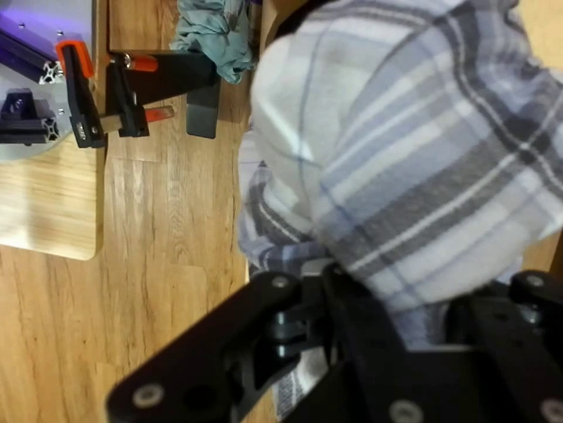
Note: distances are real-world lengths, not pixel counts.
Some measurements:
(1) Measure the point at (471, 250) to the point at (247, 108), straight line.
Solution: 1.114m
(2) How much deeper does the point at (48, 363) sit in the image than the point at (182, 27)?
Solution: 0.679m
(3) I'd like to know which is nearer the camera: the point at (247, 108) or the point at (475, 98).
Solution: The point at (475, 98)
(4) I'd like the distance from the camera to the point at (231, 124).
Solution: 1.210m
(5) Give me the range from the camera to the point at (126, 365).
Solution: 1.567m
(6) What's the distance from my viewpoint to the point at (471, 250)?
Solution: 0.110m
